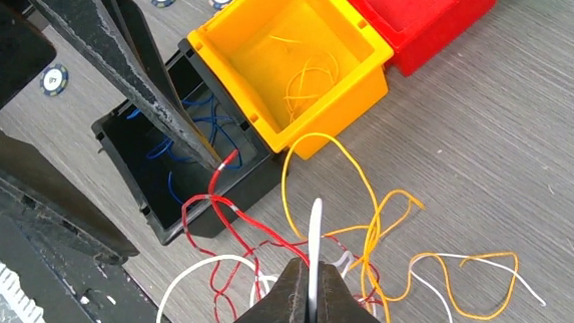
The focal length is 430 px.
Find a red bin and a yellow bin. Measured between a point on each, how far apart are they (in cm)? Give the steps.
Red bin: at (394, 4), depth ~ 41.4 cm
Yellow bin: at (293, 50), depth ~ 43.4 cm
Gap across the image ~ 10.5 cm
Depth gap = 43.4 - 41.4 = 2.0 cm
Distance = sqrt(gap across the image**2 + depth gap**2) = sqrt(10.5**2 + 2.0**2) = 10.7 cm
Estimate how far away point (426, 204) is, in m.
0.382
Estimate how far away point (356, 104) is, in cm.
37.8
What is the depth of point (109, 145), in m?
0.388
